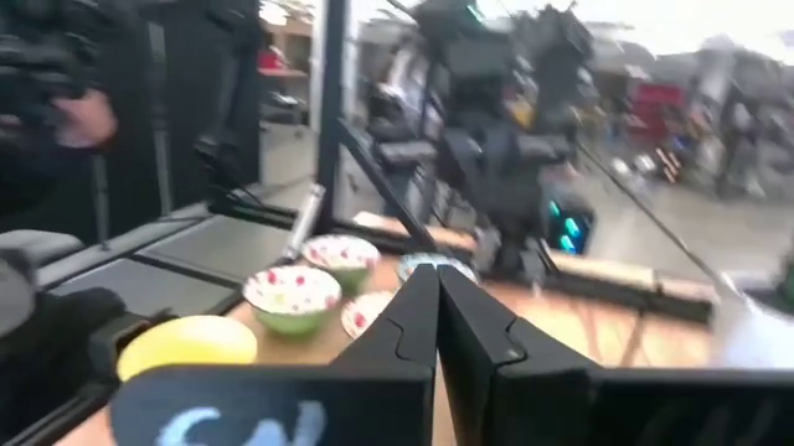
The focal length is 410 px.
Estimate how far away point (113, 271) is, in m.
2.354
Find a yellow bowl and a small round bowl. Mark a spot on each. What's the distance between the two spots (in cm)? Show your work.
Yellow bowl: at (194, 340), depth ~ 43.4 cm
Small round bowl: at (293, 292), depth ~ 56.9 cm
Offset across the image ~ 7.8 cm
Depth offset = 56.9 - 43.4 = 13.5 cm
Distance = sqrt(offset across the image**2 + depth offset**2) = sqrt(7.8**2 + 13.5**2) = 15.6 cm
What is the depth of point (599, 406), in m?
0.037
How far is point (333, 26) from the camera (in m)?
0.722
